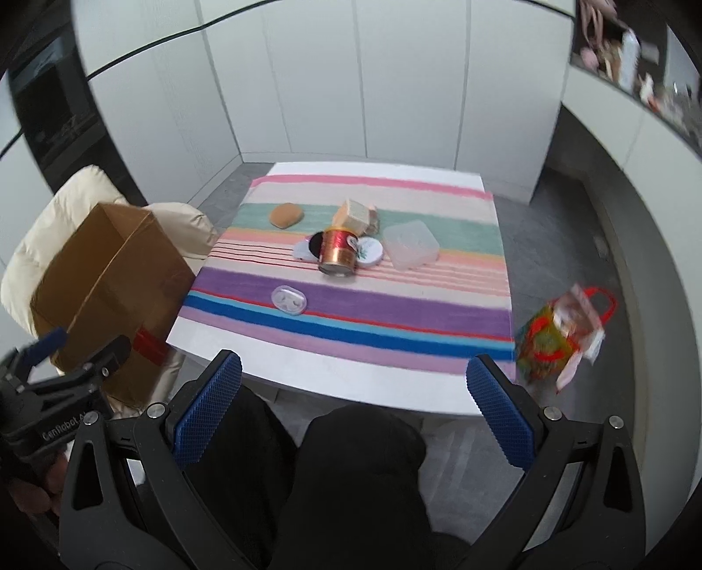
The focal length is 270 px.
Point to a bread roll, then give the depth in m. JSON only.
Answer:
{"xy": [285, 215], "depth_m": 0.522}

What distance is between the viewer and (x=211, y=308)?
1.366ft

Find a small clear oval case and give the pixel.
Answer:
(289,299)

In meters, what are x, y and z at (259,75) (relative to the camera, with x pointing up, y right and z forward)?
(1.076, -0.496, 1.088)

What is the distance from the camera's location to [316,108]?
119.0cm

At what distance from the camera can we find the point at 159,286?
14.96 inches

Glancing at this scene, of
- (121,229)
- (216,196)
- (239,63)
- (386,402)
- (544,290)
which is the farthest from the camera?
(216,196)

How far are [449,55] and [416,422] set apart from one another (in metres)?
1.35

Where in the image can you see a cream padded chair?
[75, 211]

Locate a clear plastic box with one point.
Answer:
[410, 244]

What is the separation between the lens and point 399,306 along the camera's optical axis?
15.51 inches

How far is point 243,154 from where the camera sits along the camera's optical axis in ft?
5.27

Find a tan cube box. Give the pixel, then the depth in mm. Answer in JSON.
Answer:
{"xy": [352, 213], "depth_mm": 434}

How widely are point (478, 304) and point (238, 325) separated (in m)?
0.37

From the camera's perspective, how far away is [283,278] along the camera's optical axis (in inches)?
17.40

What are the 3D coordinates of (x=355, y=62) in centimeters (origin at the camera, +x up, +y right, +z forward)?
(95.5, 1.5, 93.3)

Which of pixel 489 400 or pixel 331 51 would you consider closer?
pixel 489 400

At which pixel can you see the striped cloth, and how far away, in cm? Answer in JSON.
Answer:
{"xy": [351, 315], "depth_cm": 39.2}

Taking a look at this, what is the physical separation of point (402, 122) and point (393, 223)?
900 mm

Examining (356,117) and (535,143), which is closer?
(535,143)

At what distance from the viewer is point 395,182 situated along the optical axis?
57.9 cm

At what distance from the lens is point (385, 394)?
31.9 cm

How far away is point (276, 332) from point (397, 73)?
1.15 meters
